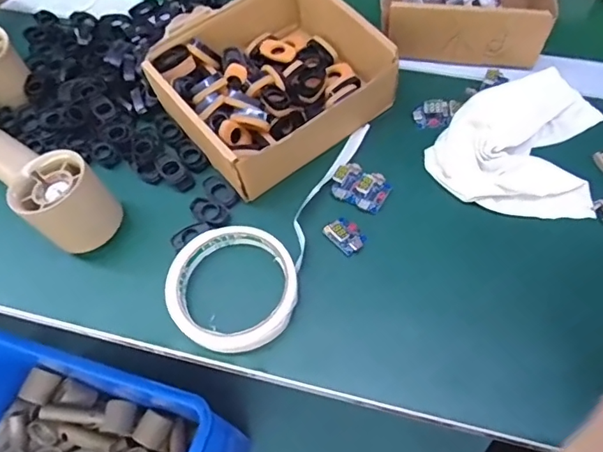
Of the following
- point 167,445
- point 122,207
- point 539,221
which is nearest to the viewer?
point 539,221

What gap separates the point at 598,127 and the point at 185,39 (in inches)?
13.99

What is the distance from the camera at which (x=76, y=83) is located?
1.537ft

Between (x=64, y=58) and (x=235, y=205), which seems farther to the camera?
(x=64, y=58)

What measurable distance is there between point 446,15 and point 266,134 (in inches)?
7.08

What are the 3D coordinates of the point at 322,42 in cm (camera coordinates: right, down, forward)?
(2.0, -16.8, 46.0)

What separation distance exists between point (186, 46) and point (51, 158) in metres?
0.143

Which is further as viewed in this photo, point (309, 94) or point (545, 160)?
point (309, 94)

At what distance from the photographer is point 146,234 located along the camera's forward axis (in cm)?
41.1

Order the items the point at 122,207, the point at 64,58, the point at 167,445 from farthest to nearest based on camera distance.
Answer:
1. the point at 167,445
2. the point at 64,58
3. the point at 122,207

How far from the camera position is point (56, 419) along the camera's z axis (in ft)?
2.836

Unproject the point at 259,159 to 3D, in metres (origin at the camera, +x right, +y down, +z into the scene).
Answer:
(-0.030, -0.049, 0.370)

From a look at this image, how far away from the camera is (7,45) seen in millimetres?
454

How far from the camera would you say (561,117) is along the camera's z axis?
422mm

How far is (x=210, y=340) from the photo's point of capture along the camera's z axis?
1.125 ft

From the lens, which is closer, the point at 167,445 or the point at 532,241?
the point at 532,241

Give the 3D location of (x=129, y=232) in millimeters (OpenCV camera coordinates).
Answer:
(-140, 6, 416)

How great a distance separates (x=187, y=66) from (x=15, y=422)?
78.1 cm

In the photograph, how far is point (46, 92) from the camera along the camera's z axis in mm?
470

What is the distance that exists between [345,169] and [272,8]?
0.181 m

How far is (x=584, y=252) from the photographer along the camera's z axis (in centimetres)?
36.4

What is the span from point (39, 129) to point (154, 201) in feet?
0.432

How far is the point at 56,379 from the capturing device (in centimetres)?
91.5
